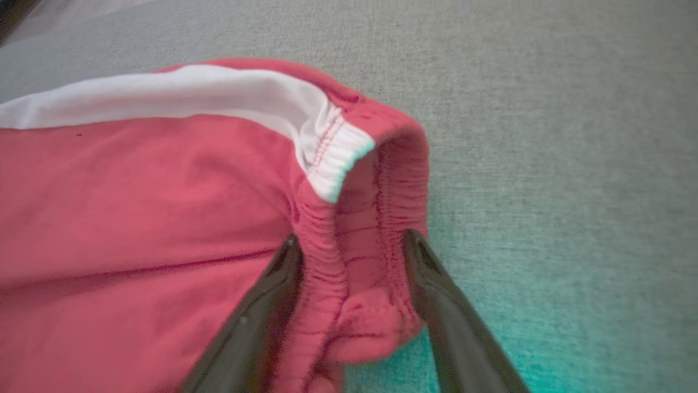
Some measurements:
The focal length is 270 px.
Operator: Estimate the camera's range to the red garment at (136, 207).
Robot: 11.8 cm
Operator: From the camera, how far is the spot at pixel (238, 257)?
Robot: 10.9 cm
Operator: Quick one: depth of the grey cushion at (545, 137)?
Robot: 10.2 cm
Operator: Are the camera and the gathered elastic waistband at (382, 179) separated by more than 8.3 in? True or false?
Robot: false
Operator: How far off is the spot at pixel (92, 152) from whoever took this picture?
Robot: 13.4 cm
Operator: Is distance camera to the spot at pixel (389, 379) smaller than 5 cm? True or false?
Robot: false
